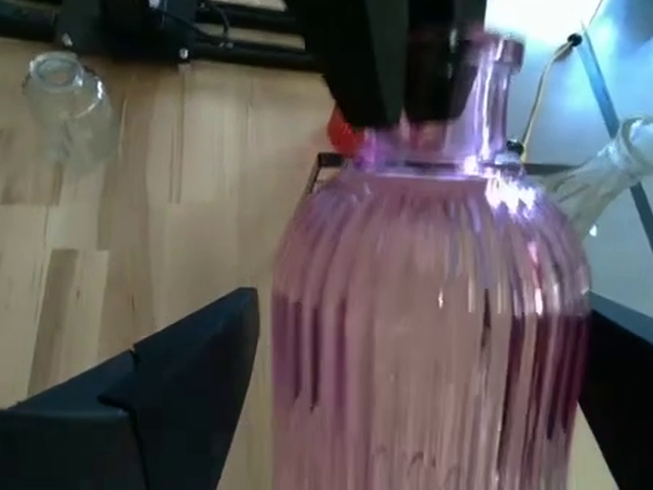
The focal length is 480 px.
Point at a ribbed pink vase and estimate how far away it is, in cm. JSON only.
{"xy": [433, 274], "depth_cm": 7.3}
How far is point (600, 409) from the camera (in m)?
0.09
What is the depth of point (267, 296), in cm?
43.5
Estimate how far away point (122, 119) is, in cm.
46.7
